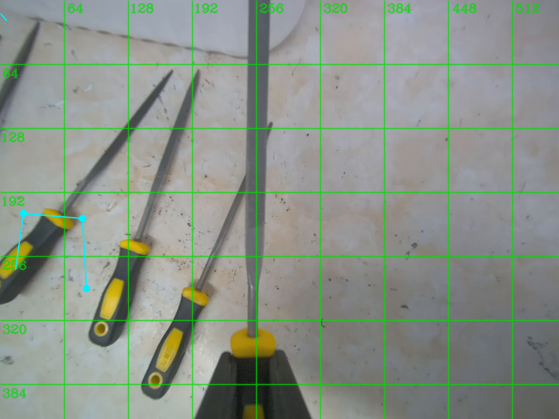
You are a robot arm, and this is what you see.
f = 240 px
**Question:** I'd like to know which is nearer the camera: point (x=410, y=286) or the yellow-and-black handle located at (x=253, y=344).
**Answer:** The yellow-and-black handle located at (x=253, y=344).

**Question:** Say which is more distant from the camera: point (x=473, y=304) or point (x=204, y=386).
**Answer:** Point (x=473, y=304).

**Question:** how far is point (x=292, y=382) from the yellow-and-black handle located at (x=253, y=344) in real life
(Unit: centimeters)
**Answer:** 1.7 cm.

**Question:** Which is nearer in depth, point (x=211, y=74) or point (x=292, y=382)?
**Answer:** Point (x=292, y=382).

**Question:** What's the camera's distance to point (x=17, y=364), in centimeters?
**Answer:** 12.6 cm.

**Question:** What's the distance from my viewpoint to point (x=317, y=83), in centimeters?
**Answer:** 16.3 cm.

